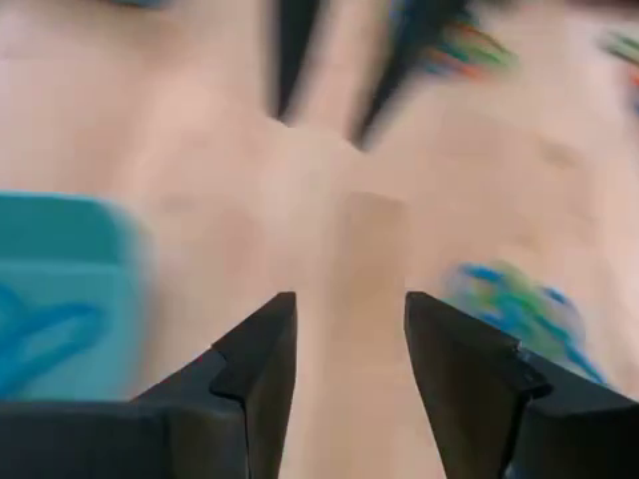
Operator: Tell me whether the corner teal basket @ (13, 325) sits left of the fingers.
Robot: yes
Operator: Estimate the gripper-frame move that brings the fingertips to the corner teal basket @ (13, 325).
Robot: left by 16.8 centimeters; down by 6.2 centimeters; forward by 10.0 centimeters
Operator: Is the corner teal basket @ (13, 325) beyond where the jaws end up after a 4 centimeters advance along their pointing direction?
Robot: yes
